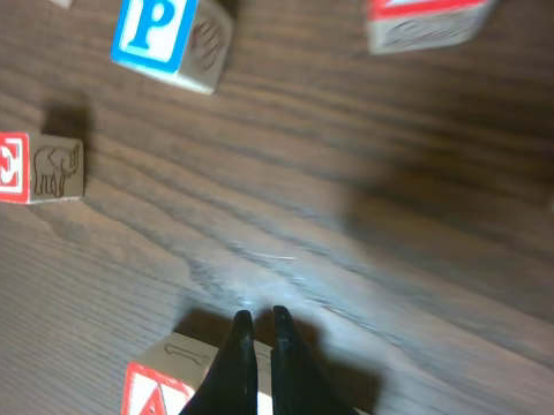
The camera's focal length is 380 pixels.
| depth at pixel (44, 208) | 7.3 inches. |
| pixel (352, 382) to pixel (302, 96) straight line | 4.4 inches. |
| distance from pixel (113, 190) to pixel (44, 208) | 1.8 inches. |
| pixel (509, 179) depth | 5.0 inches. |
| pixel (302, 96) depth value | 5.7 inches. |
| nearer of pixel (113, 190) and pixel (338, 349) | Pixel (338, 349). |
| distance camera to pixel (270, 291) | 6.0 inches. |
